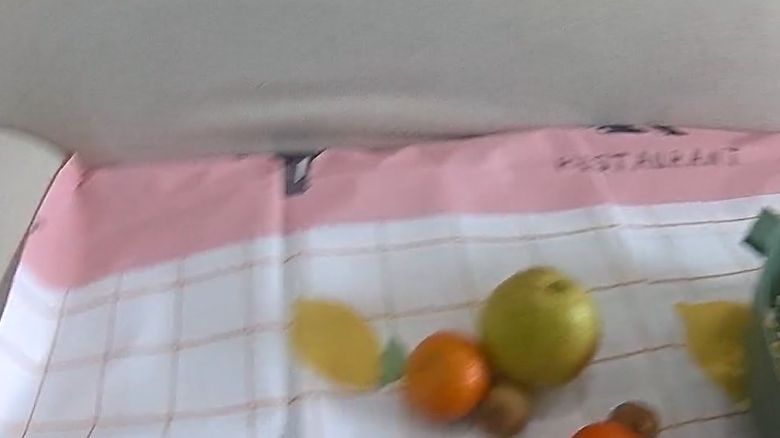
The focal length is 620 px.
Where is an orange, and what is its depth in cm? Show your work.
Pixel: (447, 377)
Edge pixels: (414, 409), (477, 346)
Apparent span = √((477 − 414)² + (409 − 346)²) = 89 px
Real span ≈ 4.5 cm
Distance = focal length × real span / apparent span = 620 × 4.5 / 89 = 31.3 cm
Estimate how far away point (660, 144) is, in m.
0.460
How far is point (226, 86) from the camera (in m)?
0.440
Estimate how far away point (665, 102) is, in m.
0.487
